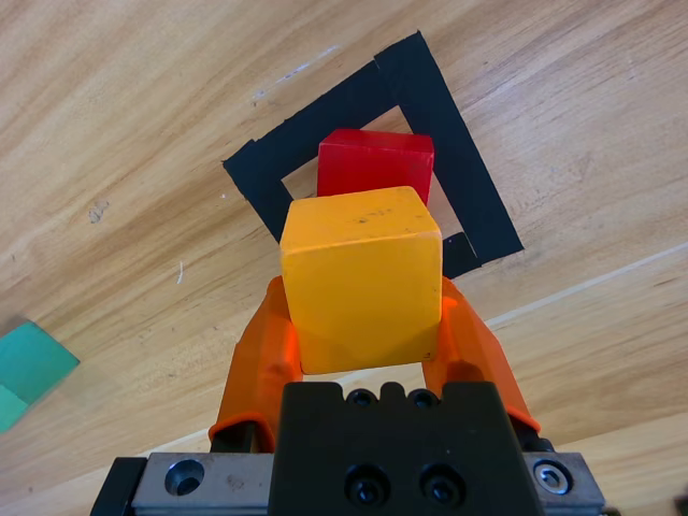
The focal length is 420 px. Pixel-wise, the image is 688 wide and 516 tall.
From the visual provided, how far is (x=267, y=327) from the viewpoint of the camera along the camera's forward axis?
117mm

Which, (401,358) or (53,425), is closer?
(401,358)

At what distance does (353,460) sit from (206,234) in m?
0.170

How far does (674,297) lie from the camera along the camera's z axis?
0.615ft

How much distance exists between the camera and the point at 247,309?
0.753 ft

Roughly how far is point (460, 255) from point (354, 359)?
0.094 metres

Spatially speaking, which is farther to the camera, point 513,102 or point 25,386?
point 25,386

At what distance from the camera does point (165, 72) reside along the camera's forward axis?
0.184 metres

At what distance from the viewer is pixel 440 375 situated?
0.113 metres

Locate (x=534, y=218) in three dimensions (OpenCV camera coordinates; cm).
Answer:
(8.4, -2.1, 18.4)

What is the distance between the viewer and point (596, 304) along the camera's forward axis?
195mm

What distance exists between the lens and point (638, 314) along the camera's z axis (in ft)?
0.635

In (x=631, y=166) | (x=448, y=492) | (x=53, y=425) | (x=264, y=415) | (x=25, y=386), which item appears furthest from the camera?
(x=53, y=425)

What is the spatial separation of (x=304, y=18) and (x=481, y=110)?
0.260 feet

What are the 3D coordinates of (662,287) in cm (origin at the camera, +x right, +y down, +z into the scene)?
(14.3, 0.9, 18.6)

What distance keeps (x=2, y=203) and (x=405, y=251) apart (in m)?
0.238

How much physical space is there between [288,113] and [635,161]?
0.473ft

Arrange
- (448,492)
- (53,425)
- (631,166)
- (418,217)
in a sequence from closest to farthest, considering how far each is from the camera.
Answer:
1. (448,492)
2. (418,217)
3. (631,166)
4. (53,425)

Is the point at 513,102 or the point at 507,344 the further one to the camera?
the point at 507,344

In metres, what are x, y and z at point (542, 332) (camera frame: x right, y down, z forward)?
(0.098, 0.032, 0.206)

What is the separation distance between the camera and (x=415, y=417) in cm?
7.5

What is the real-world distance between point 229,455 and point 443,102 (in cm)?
15.0

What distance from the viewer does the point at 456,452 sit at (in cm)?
6.9
